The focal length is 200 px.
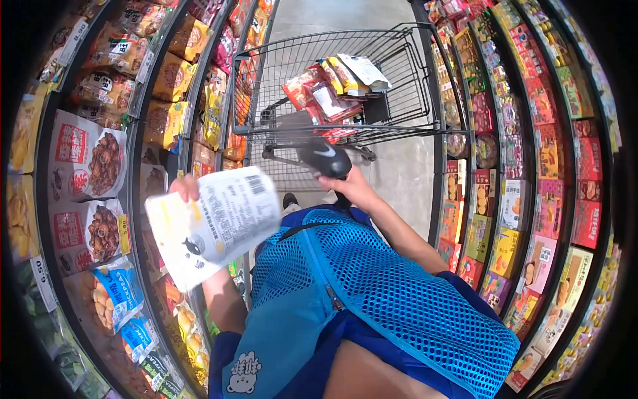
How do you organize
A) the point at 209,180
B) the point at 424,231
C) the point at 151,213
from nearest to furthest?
the point at 151,213, the point at 209,180, the point at 424,231

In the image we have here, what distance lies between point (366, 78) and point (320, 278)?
2.319 ft

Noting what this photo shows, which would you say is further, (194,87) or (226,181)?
(194,87)

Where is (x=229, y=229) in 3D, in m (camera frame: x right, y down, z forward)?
(-0.149, 0.057, 0.323)

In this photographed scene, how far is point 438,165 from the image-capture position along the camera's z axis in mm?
1359

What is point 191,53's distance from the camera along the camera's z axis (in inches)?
19.26

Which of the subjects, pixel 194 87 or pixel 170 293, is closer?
pixel 170 293

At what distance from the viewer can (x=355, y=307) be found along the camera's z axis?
0.639 feet

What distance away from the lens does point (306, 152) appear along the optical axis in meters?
0.393

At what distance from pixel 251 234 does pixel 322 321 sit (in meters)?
0.223

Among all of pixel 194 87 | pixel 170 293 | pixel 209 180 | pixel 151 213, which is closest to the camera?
pixel 151 213

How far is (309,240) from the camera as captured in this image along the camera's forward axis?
0.306 m

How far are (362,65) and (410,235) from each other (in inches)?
26.99

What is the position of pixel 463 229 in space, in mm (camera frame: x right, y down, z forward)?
(992, 229, 1098)

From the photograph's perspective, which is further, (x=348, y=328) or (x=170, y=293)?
(x=170, y=293)

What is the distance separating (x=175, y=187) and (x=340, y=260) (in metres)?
0.292

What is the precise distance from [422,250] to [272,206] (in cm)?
31.6

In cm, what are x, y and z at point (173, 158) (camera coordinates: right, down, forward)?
(-47.8, -12.6, 54.5)

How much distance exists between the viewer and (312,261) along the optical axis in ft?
0.879

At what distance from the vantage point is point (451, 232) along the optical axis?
119.9 centimetres

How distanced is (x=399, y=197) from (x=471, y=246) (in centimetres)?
66.5

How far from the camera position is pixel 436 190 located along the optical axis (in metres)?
1.398

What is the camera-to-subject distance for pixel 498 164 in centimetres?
81.5
